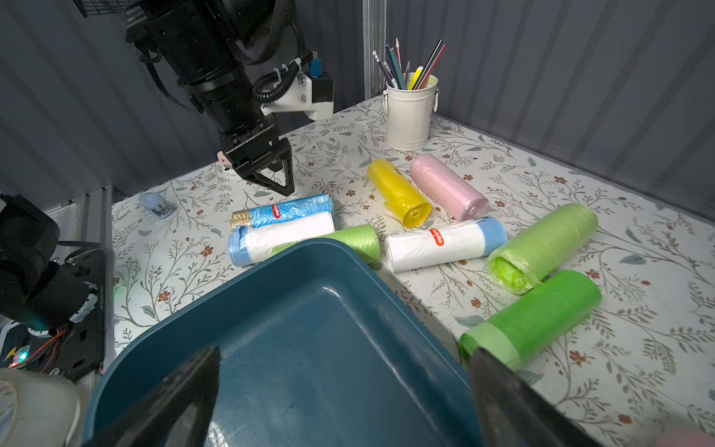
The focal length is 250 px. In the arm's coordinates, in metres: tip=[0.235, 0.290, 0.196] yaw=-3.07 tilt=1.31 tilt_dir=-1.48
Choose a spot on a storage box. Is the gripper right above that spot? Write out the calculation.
Storage box: pixel (309, 251)
Where the gripper would land: below the image
Gap right in the image ~ -0.052 m
Gap up in the image ~ 0.149 m
Image right, in the arm's axes = (cos(yaw), sin(yaw)) = (cos(-3.07), sin(-3.07)) = (-0.997, -0.072)
Image up, in the arm's axes = (-sin(yaw), cos(yaw)) = (0.072, -0.997)
Move = gap right * image right + gap up * image up = -0.052 * (-0.997, -0.072) + 0.149 * (0.072, -0.997) = (0.063, -0.145) m
Goal = tip + move = (0.235, 0.290) + (0.063, -0.145) = (0.298, 0.145) m
Distance to move = sqrt(0.063**2 + (-0.145)**2) = 0.158 m
Lined up (within 0.02 m)? 0.158 >= 0.02, so no
